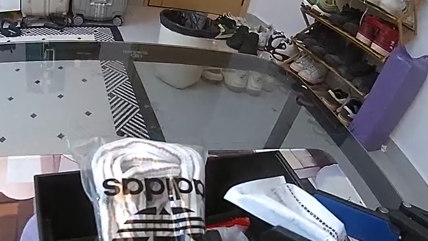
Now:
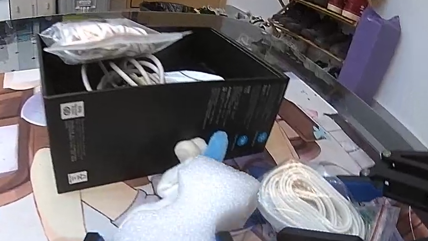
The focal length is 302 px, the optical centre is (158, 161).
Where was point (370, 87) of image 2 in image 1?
[388, 126]
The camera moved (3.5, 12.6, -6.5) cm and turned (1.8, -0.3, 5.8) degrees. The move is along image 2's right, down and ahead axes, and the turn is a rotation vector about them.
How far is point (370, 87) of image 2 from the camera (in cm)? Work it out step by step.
Same point in image 1: (388, 126)
Lens distortion: too large to triangulate
Depth by eye: about 123.6 cm
